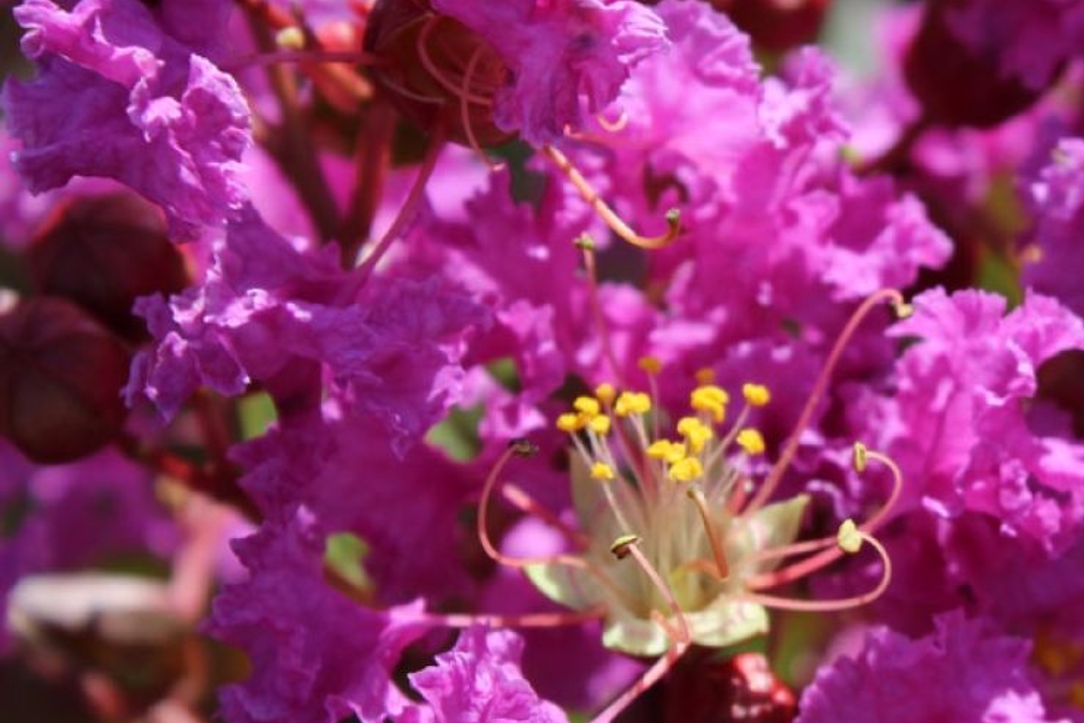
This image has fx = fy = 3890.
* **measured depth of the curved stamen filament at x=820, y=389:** 17.5 centimeters
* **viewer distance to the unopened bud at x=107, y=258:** 18.4 centimeters
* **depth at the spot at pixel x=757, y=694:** 17.3 centimeters
